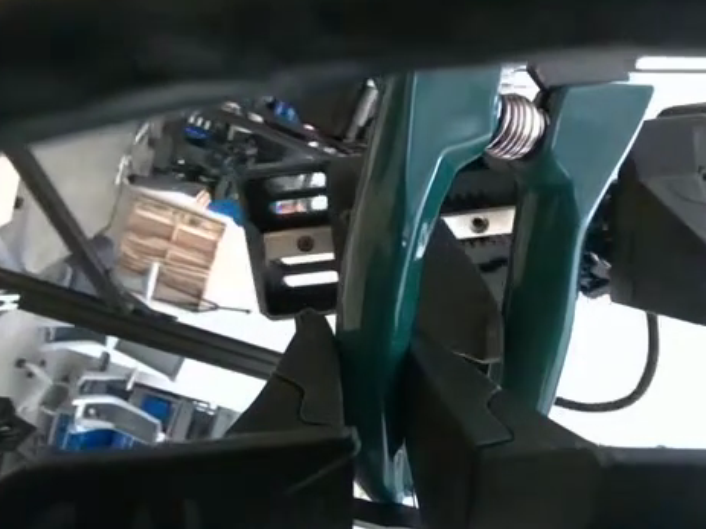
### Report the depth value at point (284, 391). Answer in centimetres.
approx. 7.1cm

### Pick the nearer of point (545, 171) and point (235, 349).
point (545, 171)

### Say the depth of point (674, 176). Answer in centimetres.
approx. 15.9cm

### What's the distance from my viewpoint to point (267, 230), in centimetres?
approx. 18.8cm

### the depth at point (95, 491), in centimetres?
approx. 3.5cm

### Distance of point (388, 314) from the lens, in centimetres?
approx. 9.0cm

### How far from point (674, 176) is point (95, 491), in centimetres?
approx. 18.0cm

